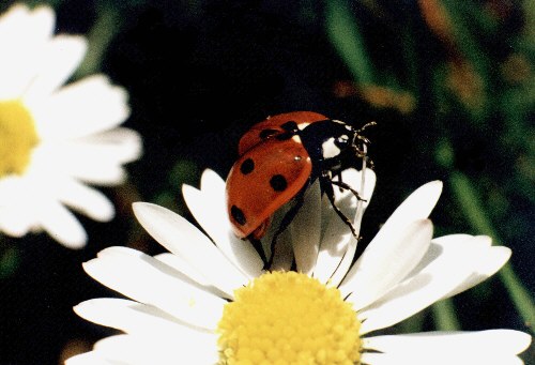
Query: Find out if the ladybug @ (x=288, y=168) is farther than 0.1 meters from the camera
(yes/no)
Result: no
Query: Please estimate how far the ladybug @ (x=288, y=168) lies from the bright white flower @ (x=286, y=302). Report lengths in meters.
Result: 0.006 meters
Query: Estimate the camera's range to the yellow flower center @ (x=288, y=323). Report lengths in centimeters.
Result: 5.7 centimeters
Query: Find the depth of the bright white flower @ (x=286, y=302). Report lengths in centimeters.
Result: 5.8 centimeters
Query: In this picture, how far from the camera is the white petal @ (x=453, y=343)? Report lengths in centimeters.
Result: 5.6 centimeters
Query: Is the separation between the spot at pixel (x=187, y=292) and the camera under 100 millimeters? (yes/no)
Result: yes
